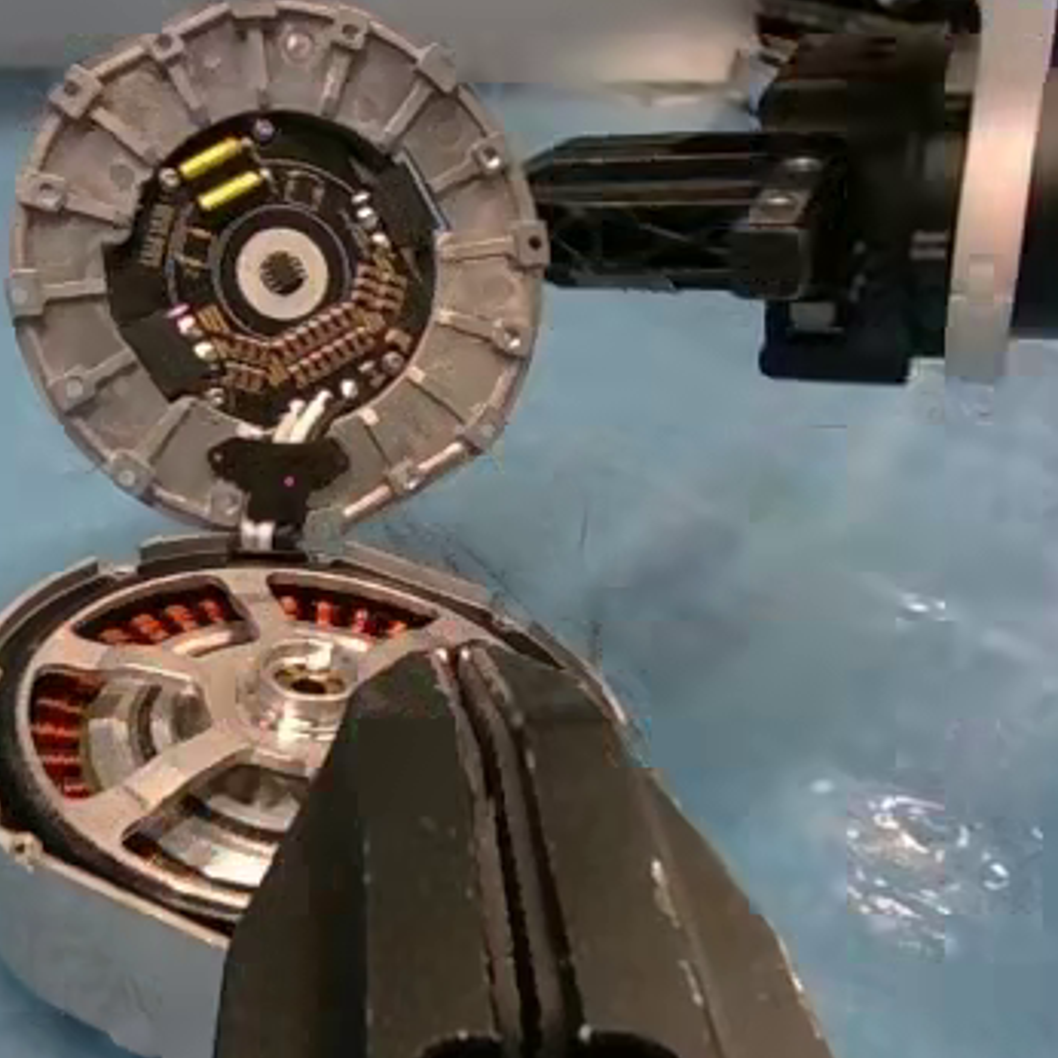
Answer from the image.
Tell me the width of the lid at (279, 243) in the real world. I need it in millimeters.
88

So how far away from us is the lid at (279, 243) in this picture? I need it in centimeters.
20.2

